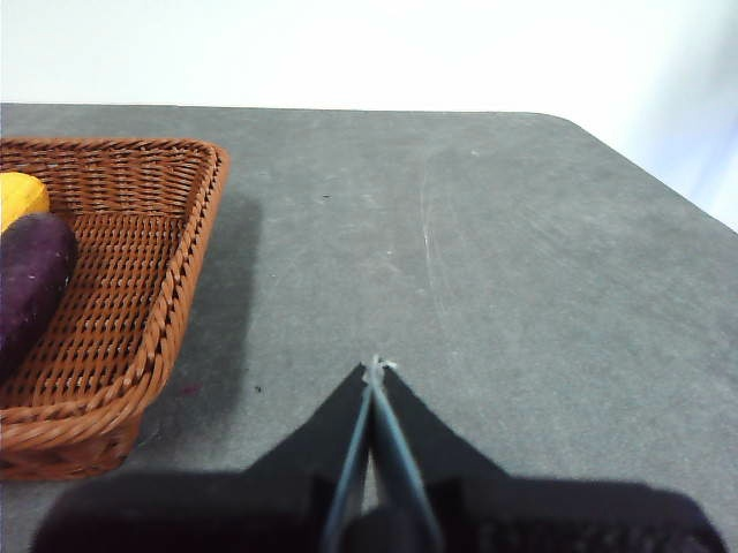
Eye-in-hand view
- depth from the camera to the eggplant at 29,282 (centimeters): 27
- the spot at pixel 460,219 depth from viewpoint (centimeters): 48
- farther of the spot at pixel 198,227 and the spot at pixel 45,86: spot at pixel 45,86
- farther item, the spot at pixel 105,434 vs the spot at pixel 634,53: spot at pixel 634,53
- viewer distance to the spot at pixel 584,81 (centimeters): 74
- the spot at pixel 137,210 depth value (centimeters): 41
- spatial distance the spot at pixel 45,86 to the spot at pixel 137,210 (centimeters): 38
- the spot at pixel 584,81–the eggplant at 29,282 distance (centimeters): 72
